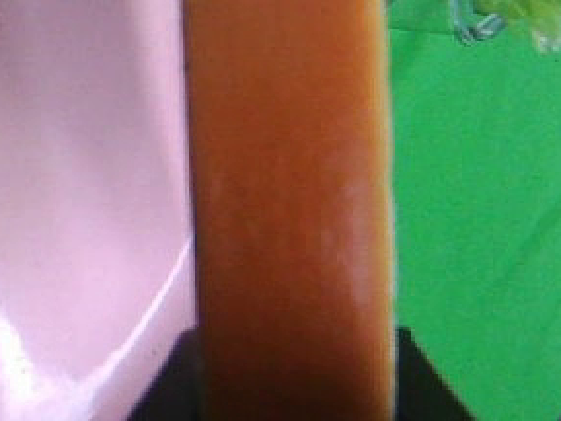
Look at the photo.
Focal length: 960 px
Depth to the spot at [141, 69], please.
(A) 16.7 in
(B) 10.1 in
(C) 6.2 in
(B) 10.1 in
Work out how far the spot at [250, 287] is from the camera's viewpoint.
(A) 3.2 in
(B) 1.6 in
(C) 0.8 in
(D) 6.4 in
(A) 3.2 in
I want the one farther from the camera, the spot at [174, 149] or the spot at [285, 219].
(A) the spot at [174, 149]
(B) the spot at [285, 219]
(A) the spot at [174, 149]
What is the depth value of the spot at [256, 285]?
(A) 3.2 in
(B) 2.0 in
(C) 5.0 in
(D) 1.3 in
(A) 3.2 in
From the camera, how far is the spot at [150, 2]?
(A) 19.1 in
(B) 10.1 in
(B) 10.1 in
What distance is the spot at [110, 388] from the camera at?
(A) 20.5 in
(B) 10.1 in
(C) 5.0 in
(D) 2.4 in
(B) 10.1 in
